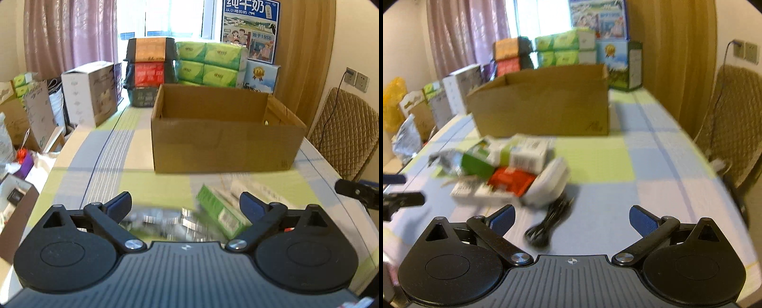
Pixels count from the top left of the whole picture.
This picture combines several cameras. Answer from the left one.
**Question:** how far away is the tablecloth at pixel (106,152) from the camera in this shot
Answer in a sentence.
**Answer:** The camera is separated from the tablecloth at pixel (106,152) by 416 mm.

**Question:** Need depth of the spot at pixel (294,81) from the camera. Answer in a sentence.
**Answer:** The estimated depth of the spot at pixel (294,81) from the camera is 755 mm.

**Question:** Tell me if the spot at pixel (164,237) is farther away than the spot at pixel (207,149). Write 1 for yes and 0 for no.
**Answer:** 0

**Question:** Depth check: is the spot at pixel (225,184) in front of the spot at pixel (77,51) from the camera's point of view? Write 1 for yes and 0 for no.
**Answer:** 1

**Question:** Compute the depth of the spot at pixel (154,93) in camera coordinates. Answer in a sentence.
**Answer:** The camera's distance to the spot at pixel (154,93) comes out to 589 mm.

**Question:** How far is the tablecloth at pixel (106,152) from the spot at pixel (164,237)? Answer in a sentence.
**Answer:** As the crow flies, the tablecloth at pixel (106,152) to the spot at pixel (164,237) is 272 mm.

